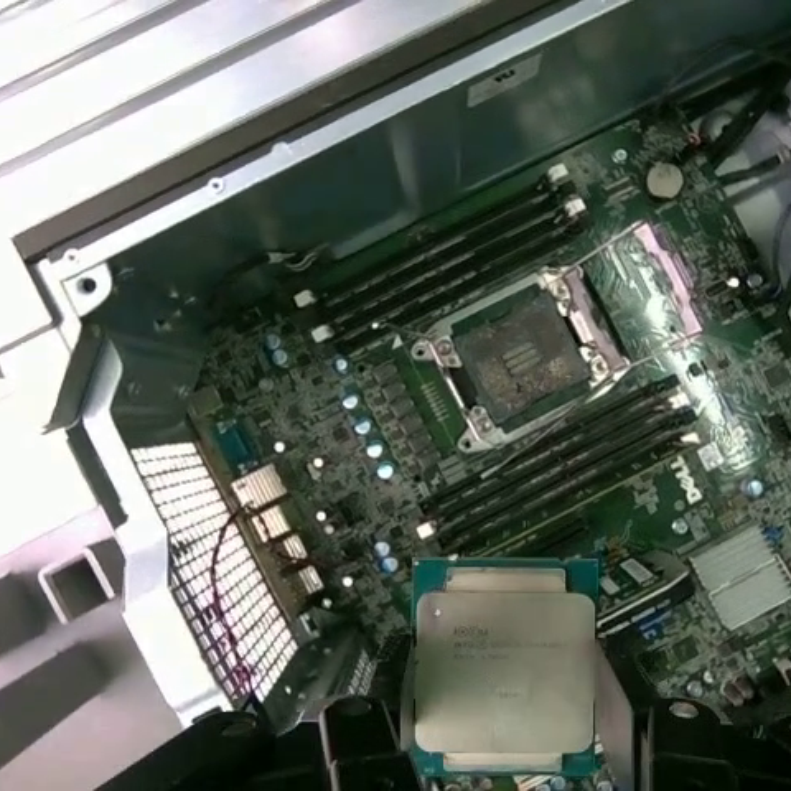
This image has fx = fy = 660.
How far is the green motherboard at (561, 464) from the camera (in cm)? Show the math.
Real size ≈ 28.2 cm
Endpoints: (326, 592), (783, 344)
Apparent size = √((783 - 326)² + (592 - 344)²) = 520 px
Depth = focal length × real size / apparent size = 660 × 28.2 / 520 = 35.8 cm
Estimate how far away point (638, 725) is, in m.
0.11
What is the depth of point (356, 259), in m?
0.35
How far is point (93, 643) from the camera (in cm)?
36.1
